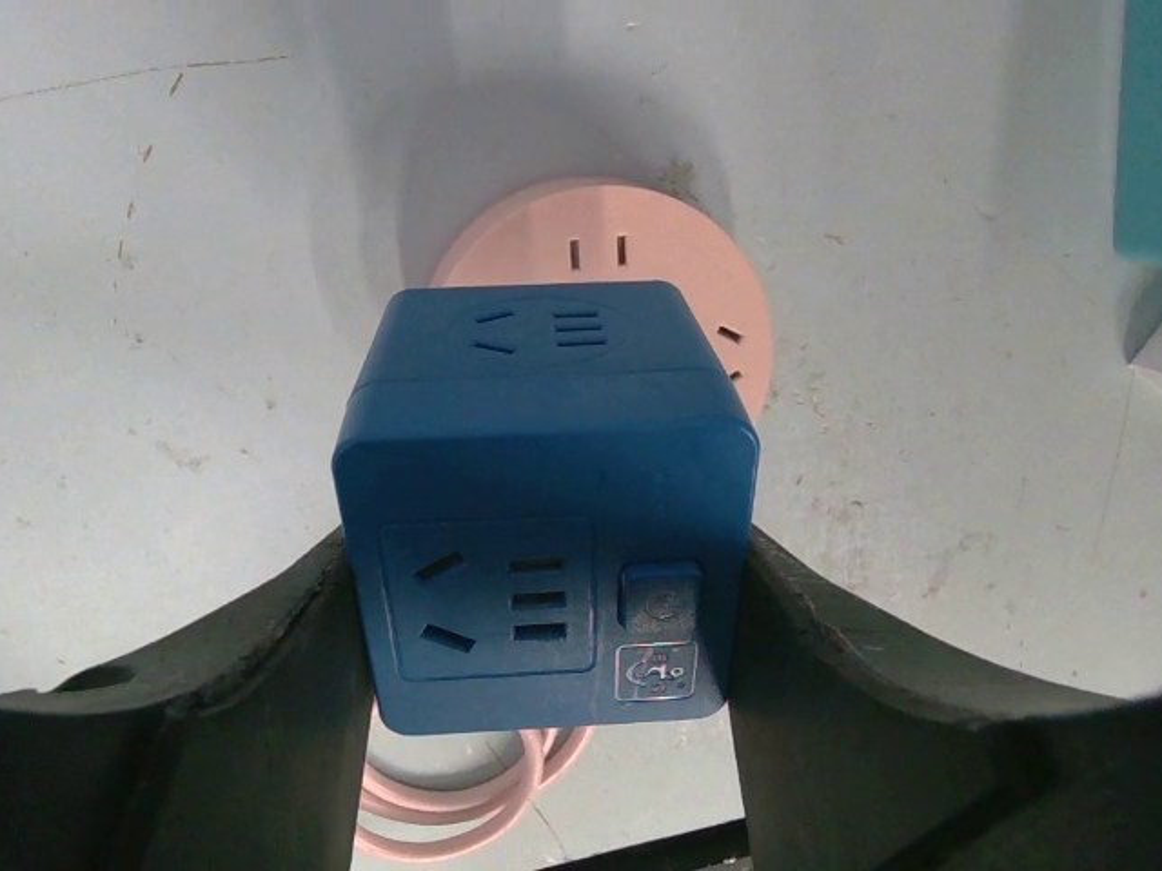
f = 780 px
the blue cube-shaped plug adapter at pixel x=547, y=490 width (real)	5.7 cm.
